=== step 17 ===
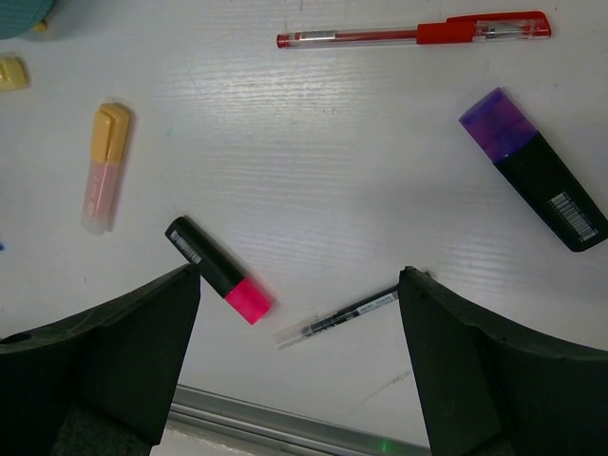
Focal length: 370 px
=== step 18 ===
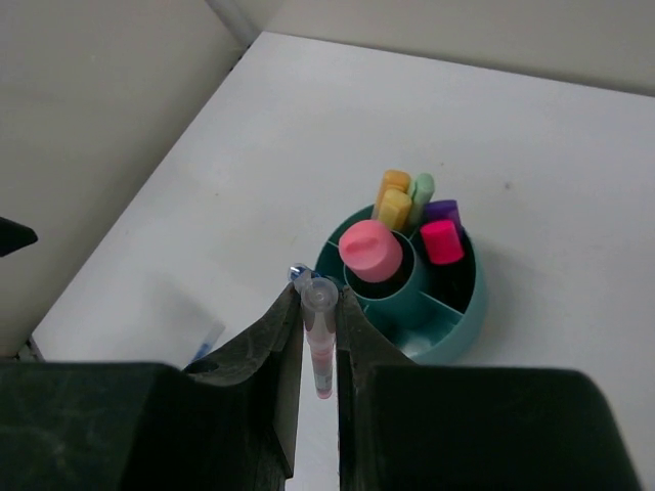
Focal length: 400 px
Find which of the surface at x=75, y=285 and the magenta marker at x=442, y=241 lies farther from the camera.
Farther: the surface at x=75, y=285
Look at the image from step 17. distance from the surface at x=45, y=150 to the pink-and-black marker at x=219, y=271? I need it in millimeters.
Close to 197 millimetres.
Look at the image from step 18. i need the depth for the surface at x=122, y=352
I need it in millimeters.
577 millimetres.
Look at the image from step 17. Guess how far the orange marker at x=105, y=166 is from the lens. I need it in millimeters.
297 millimetres, roughly.
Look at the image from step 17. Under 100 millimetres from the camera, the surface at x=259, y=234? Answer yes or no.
No
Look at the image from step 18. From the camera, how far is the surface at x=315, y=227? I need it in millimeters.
Looks like 522 millimetres.
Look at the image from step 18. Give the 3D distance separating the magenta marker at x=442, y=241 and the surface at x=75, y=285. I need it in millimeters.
The distance is about 666 millimetres.
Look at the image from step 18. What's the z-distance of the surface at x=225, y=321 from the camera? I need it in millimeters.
About 520 millimetres.
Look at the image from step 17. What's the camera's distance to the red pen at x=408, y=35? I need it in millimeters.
That's 207 millimetres.
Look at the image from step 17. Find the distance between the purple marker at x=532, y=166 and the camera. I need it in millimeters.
I'd estimate 203 millimetres.
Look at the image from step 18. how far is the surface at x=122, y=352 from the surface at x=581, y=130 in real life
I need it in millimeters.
They're about 653 millimetres apart.
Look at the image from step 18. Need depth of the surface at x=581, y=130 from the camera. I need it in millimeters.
Close to 422 millimetres.
